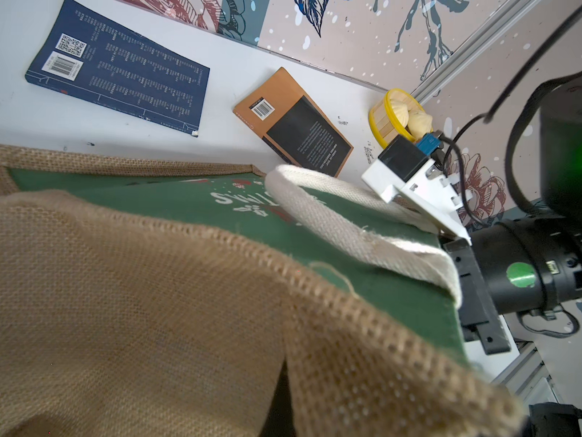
Operator: How far does pixel [232, 40] lie from the point of view of this shot?
Robot: 0.526 meters.
Operator: Is distance camera to pixel [310, 71] smaller than 0.4 meters?
Robot: No.
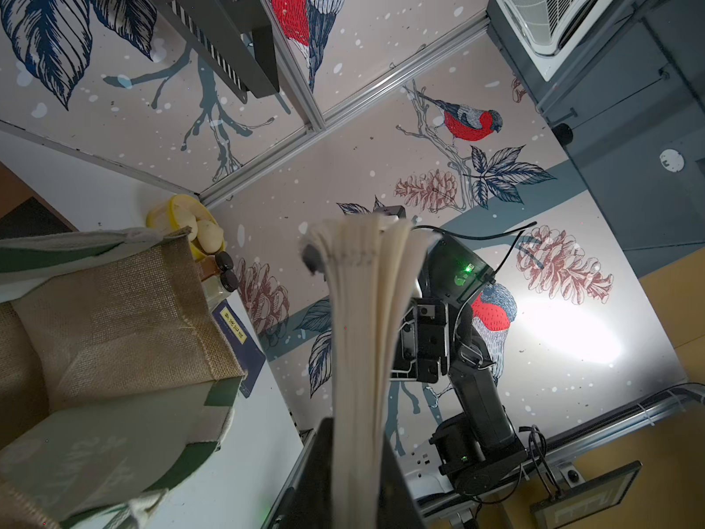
Operator: How far does pixel [257, 149] lie from the point of view of this shot?
Robot: 0.858 meters.
Operator: Is distance camera to pixel [455, 128] smaller than 0.46 meters?
Robot: No.
